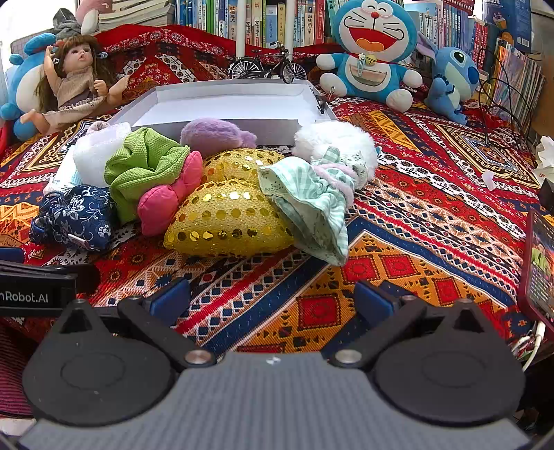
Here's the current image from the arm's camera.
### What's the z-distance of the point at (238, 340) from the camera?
12.9 cm

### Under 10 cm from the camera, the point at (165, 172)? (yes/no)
no

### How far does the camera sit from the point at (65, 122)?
33.5 cm

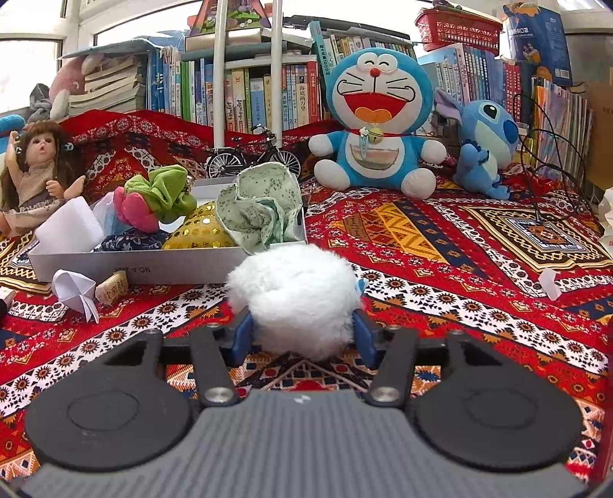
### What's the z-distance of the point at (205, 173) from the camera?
53.8 cm

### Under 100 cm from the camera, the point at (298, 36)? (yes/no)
yes

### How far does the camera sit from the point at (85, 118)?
40.9 cm

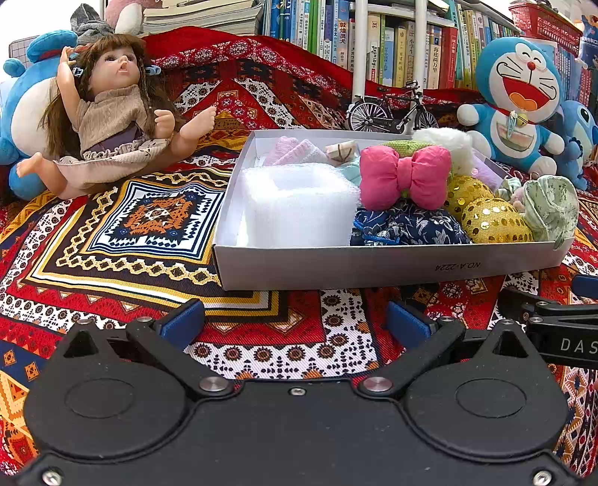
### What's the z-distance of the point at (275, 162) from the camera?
22.3 cm

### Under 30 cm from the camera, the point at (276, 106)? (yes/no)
no

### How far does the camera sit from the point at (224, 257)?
14.6 cm

